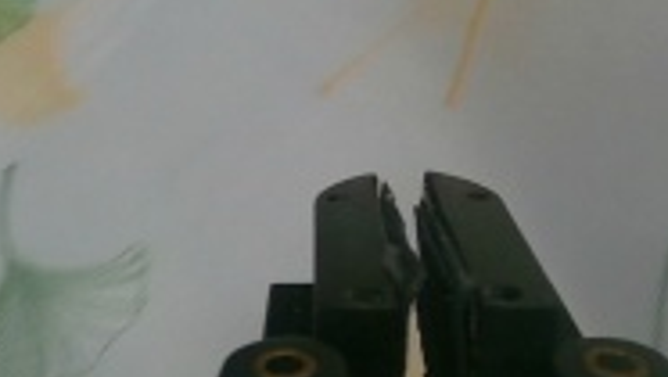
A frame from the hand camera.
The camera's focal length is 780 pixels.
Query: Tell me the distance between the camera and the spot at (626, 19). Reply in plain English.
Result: It's 186 millimetres away.
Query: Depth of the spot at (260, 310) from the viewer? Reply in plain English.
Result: Roughly 162 millimetres.
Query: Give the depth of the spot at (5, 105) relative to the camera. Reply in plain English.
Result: It's roughly 204 millimetres from the lens.
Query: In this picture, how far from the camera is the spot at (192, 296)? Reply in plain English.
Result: Somewhere near 167 millimetres.
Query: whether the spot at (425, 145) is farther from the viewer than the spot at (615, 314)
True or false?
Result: true
